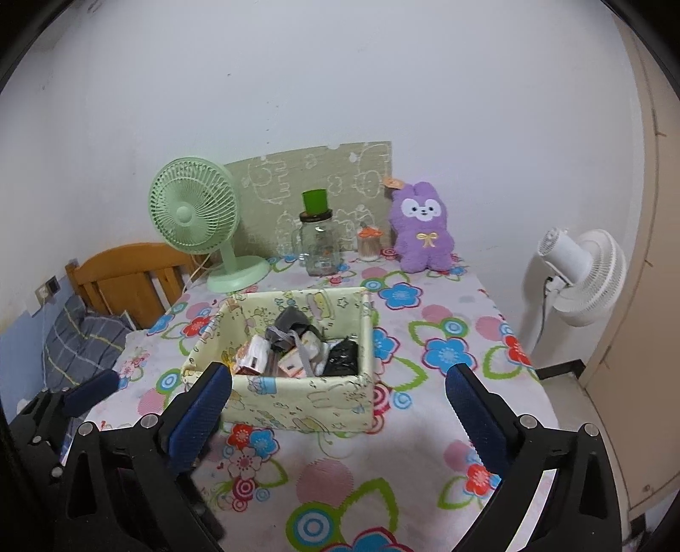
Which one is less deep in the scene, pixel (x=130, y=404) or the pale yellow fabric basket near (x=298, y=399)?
The pale yellow fabric basket near (x=298, y=399), by the look of it.
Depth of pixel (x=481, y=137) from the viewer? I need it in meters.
It's 0.510 meters away.
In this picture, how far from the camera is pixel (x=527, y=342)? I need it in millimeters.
825 millimeters from the camera.
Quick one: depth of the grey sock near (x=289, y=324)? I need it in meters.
0.298 meters.
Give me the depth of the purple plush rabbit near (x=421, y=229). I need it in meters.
Its depth is about 0.532 meters.
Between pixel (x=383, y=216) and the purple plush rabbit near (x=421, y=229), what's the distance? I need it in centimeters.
Looks like 14.7 centimeters.
